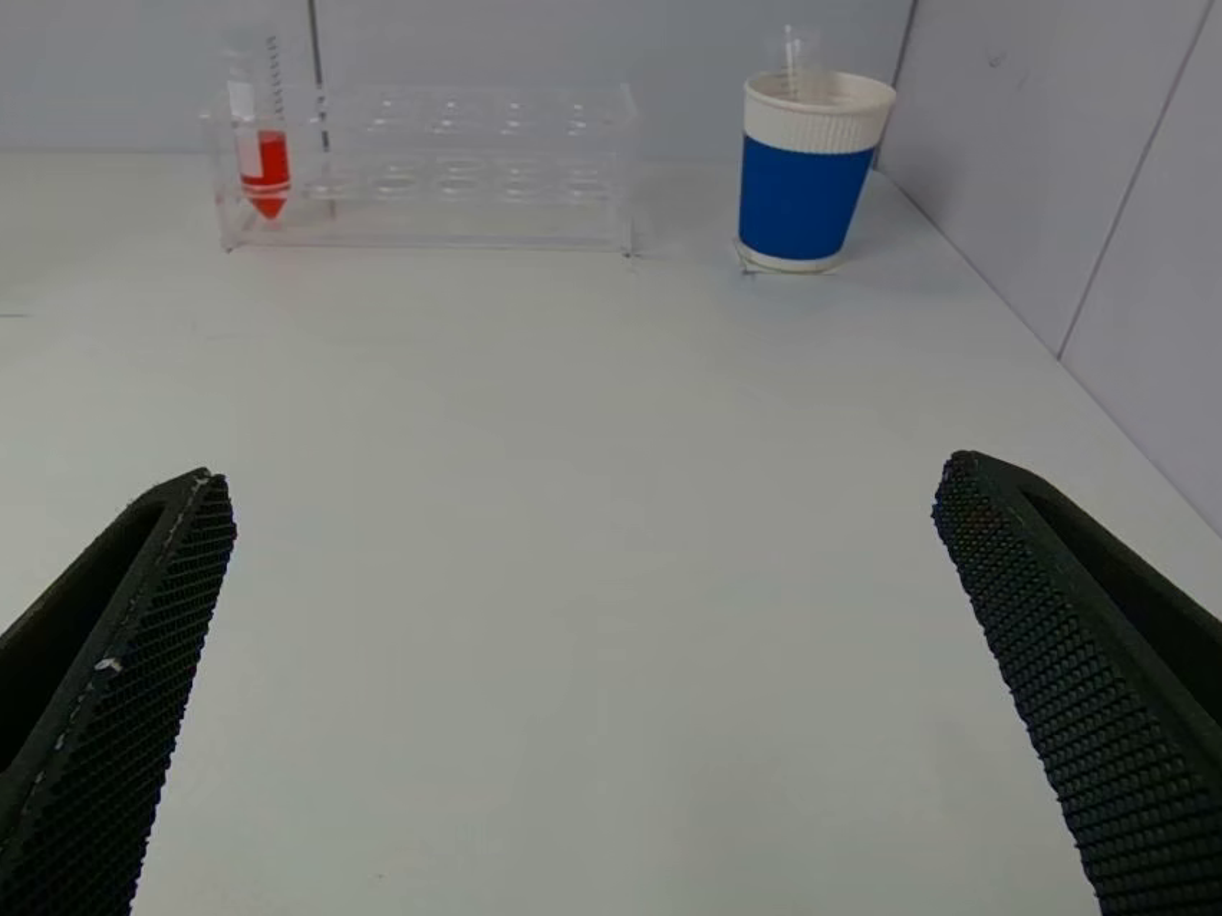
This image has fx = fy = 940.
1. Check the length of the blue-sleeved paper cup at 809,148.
~3.5 inches
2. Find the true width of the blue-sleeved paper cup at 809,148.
~2.5 inches
